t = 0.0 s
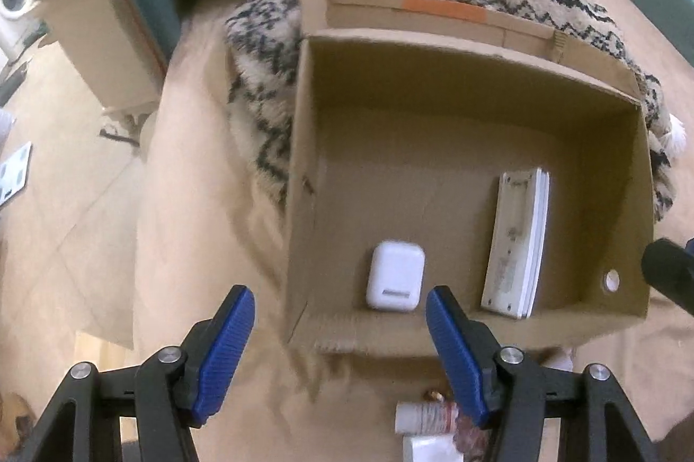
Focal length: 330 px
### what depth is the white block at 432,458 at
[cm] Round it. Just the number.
18

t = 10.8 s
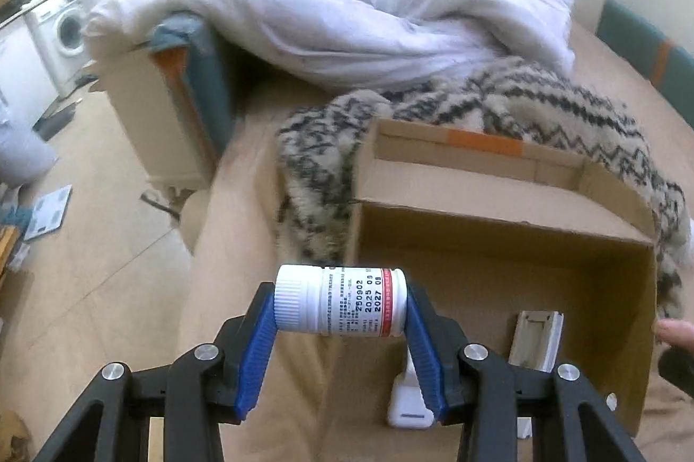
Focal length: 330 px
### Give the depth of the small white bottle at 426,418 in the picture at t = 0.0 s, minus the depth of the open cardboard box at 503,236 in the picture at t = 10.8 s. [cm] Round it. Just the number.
-4

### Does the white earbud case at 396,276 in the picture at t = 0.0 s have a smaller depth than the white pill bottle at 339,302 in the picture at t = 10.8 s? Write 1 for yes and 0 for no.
0

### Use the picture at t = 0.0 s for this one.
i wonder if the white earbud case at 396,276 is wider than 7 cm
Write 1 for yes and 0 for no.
0

